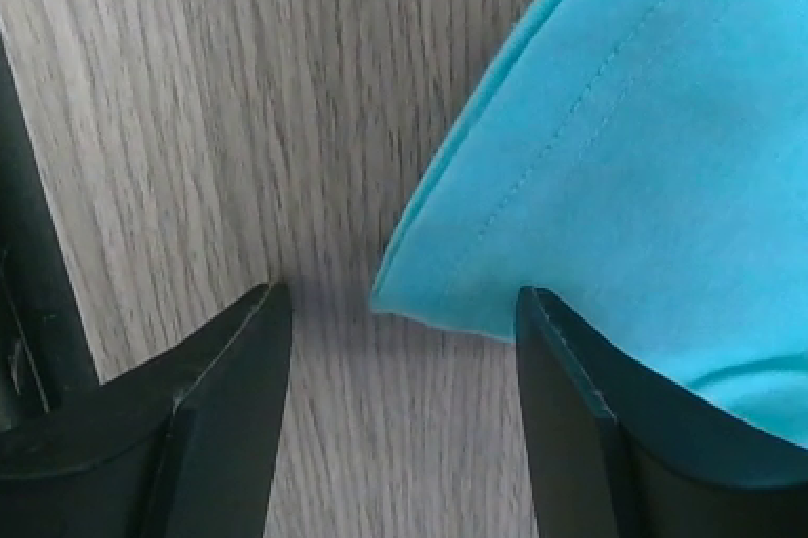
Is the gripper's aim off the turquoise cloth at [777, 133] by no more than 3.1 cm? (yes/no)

no

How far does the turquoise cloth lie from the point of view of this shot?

around 13.3 cm

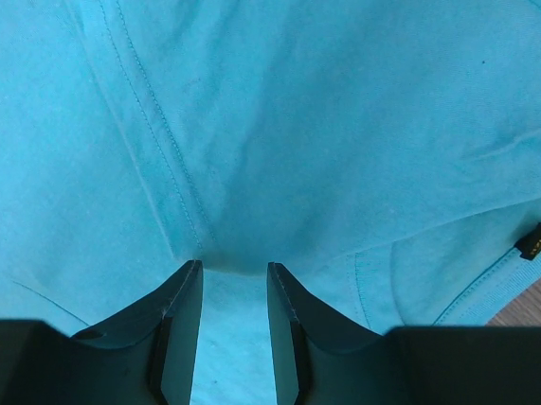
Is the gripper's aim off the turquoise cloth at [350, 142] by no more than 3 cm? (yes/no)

no

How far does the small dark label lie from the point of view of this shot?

around 16.4 cm

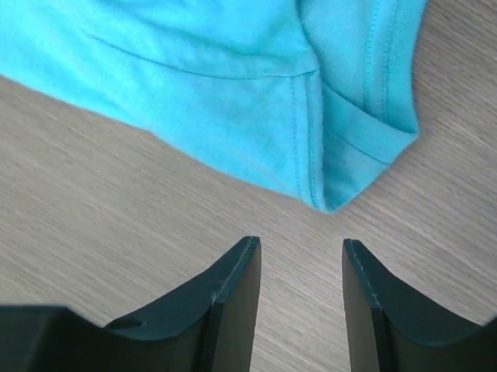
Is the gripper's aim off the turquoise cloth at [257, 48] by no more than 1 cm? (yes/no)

no

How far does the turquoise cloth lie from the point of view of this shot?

around 19.3 cm

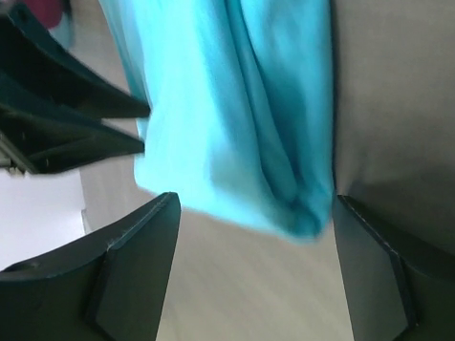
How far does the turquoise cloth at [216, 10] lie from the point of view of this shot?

around 15.0 cm

